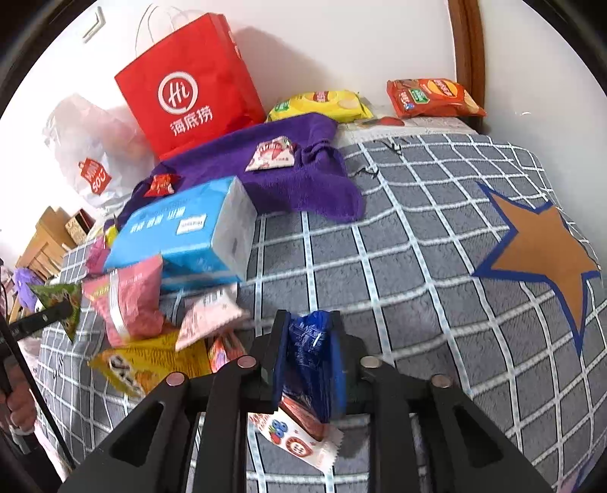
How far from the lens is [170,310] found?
0.625ft

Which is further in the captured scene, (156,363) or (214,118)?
(214,118)

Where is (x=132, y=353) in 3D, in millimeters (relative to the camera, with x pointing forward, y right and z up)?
(107, -110, -60)

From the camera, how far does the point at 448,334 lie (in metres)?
0.12

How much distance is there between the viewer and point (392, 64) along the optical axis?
343 millimetres

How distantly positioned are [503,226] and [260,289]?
0.23 meters

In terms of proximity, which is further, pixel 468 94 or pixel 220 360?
pixel 468 94

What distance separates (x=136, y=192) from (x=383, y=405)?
46.4cm

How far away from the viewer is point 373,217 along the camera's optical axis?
0.658ft

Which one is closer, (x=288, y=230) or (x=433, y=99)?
(x=288, y=230)

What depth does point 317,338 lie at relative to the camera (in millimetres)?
98

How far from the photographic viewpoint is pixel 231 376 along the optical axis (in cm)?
6.9

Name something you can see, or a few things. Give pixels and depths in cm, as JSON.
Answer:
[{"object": "blue snack packet", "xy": [307, 357], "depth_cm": 9.7}, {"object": "blue tissue pack", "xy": [182, 235], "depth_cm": 15.9}, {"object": "purple towel", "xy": [300, 188], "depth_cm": 21.2}, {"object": "yellow packet", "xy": [148, 364], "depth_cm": 11.0}, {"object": "red paper bag", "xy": [190, 83], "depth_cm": 27.9}, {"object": "white berry-print wrapper", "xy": [296, 444], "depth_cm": 9.0}]

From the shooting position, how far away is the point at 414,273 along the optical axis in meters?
0.16

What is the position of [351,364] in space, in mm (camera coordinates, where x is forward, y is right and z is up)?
(79, 16, -39)

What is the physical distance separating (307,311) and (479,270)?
0.443 ft

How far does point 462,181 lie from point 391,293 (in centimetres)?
16.2

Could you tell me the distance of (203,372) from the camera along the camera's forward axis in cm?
13.5
